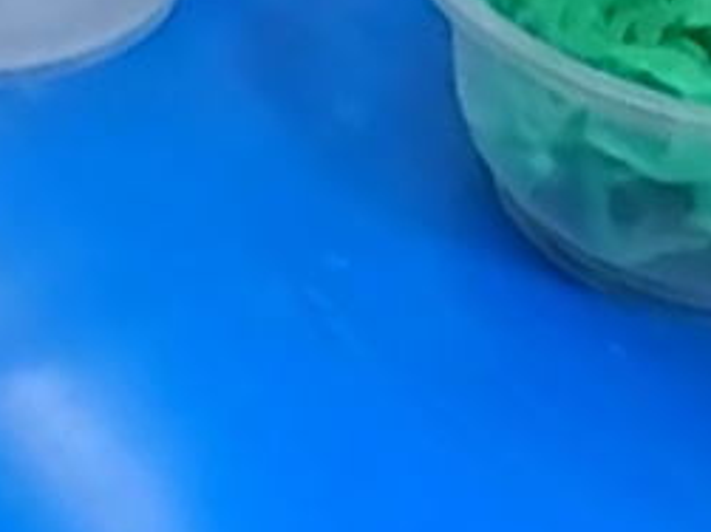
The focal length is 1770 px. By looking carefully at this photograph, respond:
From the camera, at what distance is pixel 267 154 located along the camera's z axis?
357mm

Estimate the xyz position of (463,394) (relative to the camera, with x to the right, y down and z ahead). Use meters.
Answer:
(0.019, 0.023, 0.311)

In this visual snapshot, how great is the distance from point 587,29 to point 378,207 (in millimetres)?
63

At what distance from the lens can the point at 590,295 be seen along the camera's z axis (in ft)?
1.10

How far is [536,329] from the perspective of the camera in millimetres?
327

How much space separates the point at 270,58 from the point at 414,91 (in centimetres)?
3.3

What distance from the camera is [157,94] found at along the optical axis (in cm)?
37.1

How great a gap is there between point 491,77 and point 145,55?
0.294 feet

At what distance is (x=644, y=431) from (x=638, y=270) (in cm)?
3.4

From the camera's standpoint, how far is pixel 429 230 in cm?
34.6

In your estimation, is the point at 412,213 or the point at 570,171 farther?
the point at 412,213

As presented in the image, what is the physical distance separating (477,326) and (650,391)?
0.03 meters

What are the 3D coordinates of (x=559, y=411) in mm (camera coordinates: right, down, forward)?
(36, 25, 309)

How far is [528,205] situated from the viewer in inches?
13.02

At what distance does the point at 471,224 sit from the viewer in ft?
1.14

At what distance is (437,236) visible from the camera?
0.34 meters

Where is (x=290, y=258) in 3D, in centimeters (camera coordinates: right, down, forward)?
(-1.2, -0.1, 33.0)

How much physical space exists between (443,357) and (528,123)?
4.5 centimetres

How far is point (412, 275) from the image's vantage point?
33.4cm
